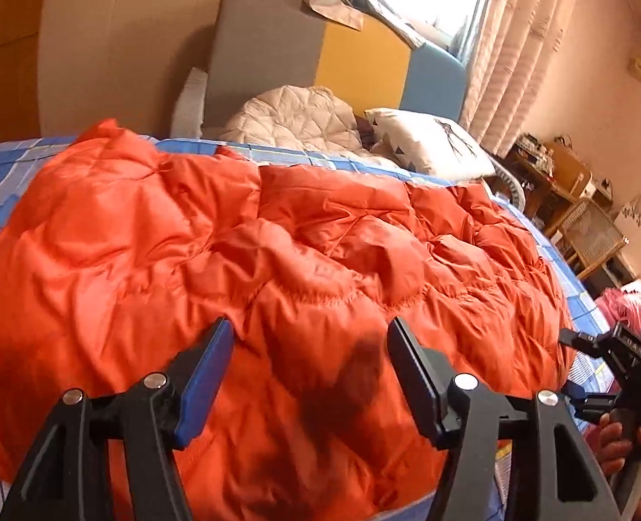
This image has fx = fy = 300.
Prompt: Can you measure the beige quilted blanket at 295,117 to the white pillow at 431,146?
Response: about 409 mm

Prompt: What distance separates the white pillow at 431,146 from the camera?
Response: about 804 mm

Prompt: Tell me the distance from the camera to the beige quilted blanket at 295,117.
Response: about 783 mm

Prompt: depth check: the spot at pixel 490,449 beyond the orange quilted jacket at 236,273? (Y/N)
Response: N

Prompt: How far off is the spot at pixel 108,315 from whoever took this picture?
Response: about 105 mm

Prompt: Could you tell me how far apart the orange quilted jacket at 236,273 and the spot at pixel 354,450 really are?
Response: about 96 mm

